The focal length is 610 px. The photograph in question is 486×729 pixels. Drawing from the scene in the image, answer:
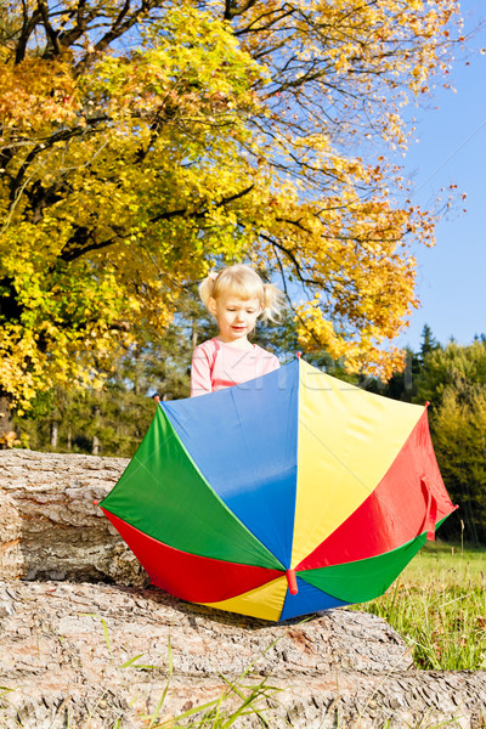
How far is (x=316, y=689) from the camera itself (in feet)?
8.77

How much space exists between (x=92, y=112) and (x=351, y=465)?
9.45 meters

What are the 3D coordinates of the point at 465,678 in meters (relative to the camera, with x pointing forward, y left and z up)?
(3.05, -1.12, -1.58)

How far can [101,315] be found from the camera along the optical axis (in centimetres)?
1169

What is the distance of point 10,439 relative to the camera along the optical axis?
11.0 m

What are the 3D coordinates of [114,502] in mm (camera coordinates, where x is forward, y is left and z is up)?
(3037, 640, -689)

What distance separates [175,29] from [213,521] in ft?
32.6

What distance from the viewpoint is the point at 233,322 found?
3982mm

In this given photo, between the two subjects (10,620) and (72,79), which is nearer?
(10,620)

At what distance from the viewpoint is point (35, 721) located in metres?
2.32

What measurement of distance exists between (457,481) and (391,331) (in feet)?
77.0

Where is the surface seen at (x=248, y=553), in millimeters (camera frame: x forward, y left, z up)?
(2604, -23, -809)

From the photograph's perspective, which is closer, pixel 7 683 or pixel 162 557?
pixel 7 683

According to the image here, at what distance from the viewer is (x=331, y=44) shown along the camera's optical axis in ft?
41.2

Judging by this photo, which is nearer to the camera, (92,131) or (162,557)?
(162,557)

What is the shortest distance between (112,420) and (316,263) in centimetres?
2148

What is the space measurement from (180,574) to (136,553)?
30cm

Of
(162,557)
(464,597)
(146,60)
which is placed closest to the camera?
(162,557)

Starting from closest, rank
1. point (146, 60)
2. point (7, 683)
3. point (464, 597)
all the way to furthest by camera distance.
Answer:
point (7, 683), point (464, 597), point (146, 60)

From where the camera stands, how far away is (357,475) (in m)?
2.78

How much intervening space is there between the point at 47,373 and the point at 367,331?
635 cm

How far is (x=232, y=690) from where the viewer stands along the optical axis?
2.62 m

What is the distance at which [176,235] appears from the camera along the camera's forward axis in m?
11.6
